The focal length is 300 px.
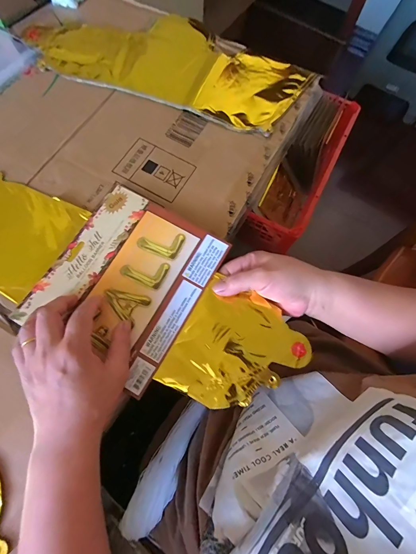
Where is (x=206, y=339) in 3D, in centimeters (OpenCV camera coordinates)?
(-0.2, 6.7, 32.2)

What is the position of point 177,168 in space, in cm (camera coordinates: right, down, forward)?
(-4.0, -14.3, 39.3)

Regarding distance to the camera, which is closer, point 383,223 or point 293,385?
point 293,385

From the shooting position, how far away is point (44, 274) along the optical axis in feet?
1.094

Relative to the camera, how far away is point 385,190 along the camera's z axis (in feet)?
5.859

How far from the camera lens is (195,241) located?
13.51 inches

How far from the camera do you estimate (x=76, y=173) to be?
379mm

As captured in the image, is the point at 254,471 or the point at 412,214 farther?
the point at 412,214

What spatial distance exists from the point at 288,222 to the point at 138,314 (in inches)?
22.26

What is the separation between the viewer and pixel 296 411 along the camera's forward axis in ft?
1.058

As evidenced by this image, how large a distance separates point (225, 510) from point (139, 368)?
0.145 m

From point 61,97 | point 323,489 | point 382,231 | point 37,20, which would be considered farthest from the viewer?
point 382,231

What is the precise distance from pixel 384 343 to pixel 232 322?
0.157 meters

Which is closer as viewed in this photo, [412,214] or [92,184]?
[92,184]

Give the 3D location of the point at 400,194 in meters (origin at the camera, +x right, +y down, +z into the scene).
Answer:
(1.137, -0.484, 1.762)

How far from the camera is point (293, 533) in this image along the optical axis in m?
0.186

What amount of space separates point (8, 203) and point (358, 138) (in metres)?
1.818

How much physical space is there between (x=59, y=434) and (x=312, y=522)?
0.191 meters

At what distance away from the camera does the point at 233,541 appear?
0.222 metres

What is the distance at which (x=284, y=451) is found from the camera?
289 mm

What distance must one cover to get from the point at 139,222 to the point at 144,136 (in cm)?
13.8

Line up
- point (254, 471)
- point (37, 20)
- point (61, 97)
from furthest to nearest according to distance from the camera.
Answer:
point (37, 20) → point (61, 97) → point (254, 471)

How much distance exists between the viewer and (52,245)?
34.4 cm
